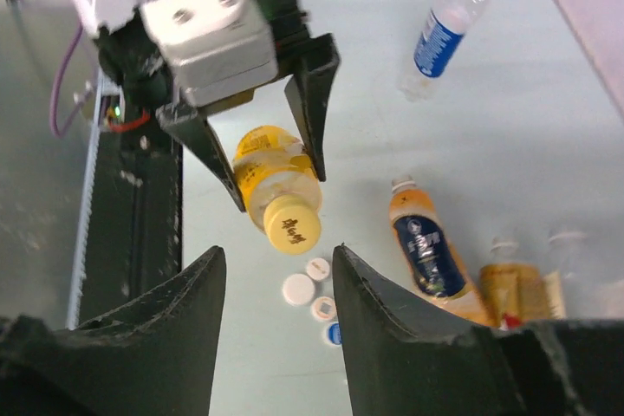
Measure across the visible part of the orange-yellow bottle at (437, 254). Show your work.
Real size ≈ 5.7 cm
Edge pixels: (410, 269), (453, 247)
Size in pixels = sqrt((453 - 410)^2 + (269 - 247)^2) = 48 px
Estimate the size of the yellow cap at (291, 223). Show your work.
Real size ≈ 3.3 cm
Edge pixels: (278, 197), (305, 251)
Size in pixels = sqrt((305 - 278)^2 + (251 - 197)^2) = 60 px
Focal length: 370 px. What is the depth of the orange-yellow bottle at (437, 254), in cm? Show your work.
Depth = focal length * real size / size in pixels = 370 * 5.7 / 48 = 43.9 cm
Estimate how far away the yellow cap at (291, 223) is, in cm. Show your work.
Depth = focal length * real size / size in pixels = 370 * 3.3 / 60 = 20.4 cm
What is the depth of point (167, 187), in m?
0.519
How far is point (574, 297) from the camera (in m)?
0.411
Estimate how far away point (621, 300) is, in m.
0.410
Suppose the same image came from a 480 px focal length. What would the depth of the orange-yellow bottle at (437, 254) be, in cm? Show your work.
Depth = focal length * real size / size in pixels = 480 * 5.7 / 48 = 57.0 cm
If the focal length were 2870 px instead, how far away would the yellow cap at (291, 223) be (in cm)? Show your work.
Depth = focal length * real size / size in pixels = 2870 * 3.3 / 60 = 157.8 cm
